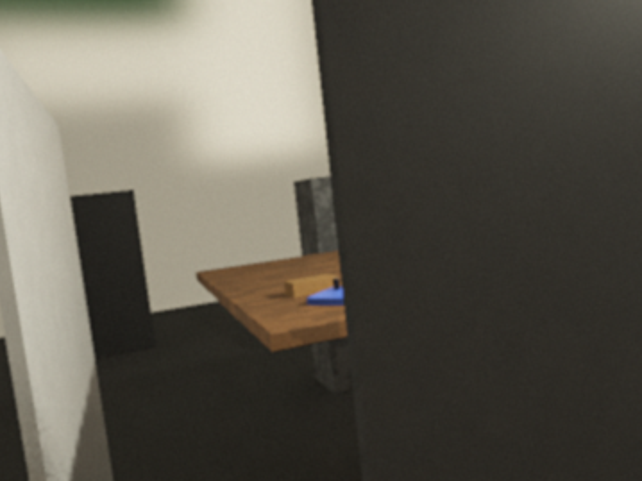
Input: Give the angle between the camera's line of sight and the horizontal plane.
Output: ~5°
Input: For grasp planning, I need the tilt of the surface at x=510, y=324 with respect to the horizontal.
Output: ~90°
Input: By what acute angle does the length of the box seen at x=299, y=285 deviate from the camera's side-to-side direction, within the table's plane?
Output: ~26°
